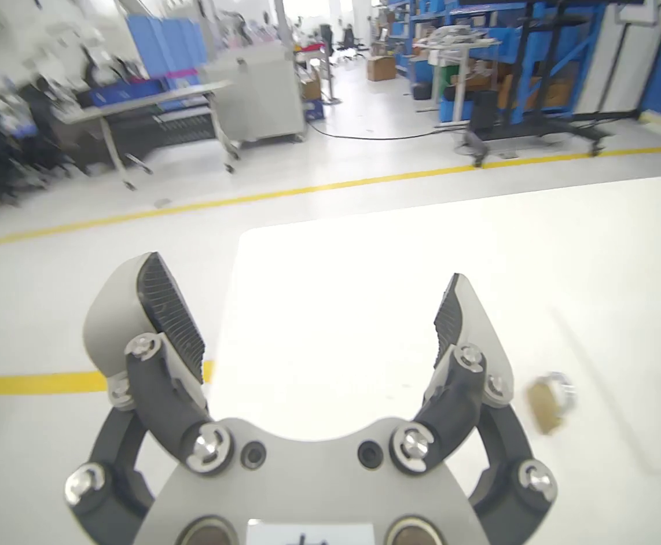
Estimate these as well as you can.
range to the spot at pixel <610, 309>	343 mm
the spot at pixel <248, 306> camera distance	400 mm
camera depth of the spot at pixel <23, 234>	2175 mm
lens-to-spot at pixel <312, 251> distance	474 mm
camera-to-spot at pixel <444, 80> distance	3160 mm
